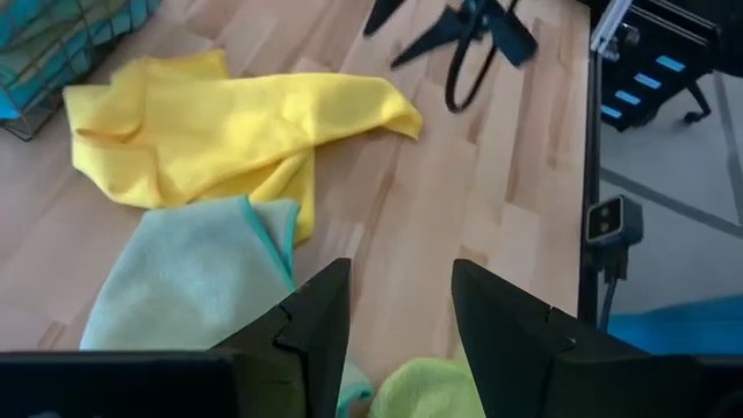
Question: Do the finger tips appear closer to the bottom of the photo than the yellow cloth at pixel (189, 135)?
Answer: yep

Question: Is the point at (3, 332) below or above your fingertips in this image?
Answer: below

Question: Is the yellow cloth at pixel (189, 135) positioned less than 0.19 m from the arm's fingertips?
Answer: nope

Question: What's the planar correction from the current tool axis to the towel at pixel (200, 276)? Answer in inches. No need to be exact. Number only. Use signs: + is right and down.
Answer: -5, 3

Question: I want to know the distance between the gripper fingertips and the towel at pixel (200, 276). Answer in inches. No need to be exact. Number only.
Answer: 9

